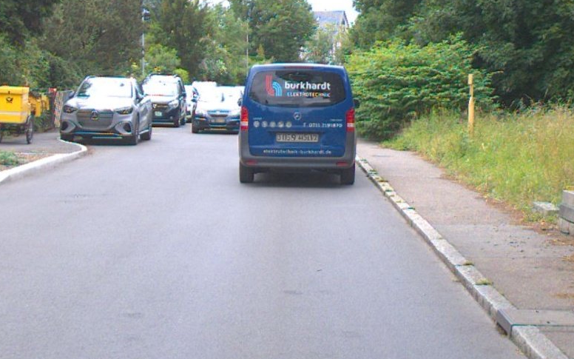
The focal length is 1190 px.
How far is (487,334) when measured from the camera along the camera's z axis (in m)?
7.65

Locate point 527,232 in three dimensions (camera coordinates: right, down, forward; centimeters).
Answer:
(245, 51, 1224)

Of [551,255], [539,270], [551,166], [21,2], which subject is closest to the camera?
[539,270]

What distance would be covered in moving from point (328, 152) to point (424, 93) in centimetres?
1351

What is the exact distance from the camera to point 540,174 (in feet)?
52.0

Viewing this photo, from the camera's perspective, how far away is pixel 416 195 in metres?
16.7

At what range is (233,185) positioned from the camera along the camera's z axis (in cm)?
1882

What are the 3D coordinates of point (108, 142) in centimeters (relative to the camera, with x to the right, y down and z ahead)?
(-465, -91, 3115)

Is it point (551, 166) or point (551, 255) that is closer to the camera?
point (551, 255)

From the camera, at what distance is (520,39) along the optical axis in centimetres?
3576

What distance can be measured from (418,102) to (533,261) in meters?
21.2

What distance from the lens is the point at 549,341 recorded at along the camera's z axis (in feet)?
23.1

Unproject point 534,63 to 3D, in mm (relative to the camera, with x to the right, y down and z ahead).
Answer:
(7089, -3165, 34013)

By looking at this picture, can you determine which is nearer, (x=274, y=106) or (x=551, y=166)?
(x=551, y=166)

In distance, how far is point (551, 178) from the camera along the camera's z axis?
15.3 metres

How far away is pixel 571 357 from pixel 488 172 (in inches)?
457

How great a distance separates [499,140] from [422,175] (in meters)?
2.17

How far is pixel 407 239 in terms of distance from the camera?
1244 cm

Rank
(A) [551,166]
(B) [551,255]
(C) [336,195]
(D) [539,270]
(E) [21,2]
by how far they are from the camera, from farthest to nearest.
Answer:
(E) [21,2] > (C) [336,195] > (A) [551,166] > (B) [551,255] > (D) [539,270]

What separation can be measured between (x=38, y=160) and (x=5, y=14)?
8.19 metres

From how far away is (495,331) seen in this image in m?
7.72

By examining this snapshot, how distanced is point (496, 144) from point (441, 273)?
1261cm
